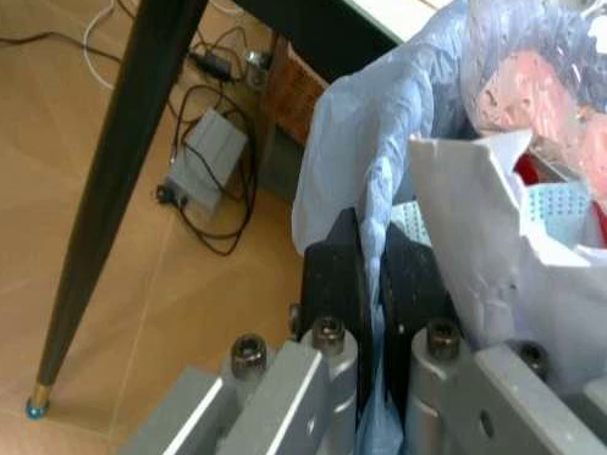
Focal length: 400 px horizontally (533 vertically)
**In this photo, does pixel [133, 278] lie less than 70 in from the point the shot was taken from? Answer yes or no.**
yes

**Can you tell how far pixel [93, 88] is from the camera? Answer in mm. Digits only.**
1063

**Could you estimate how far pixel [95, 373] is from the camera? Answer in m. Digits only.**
0.784

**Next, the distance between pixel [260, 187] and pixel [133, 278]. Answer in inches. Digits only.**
16.4

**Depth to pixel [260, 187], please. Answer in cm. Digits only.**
118.2

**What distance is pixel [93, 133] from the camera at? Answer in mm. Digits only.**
1005

